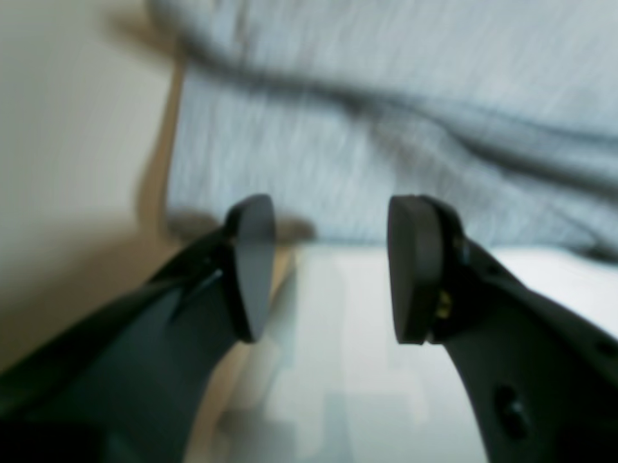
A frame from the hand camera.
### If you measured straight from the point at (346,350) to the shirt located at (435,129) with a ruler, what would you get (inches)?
4.7 inches.

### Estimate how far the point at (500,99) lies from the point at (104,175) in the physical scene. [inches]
8.0 inches.

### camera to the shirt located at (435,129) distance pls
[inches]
7.0 inches.

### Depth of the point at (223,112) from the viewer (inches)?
7.0 inches.

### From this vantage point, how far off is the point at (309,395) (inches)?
5.9 inches.

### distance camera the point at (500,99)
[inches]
7.1 inches.

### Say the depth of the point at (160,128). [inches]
7.0 inches.

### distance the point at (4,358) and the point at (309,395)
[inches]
5.1 inches.

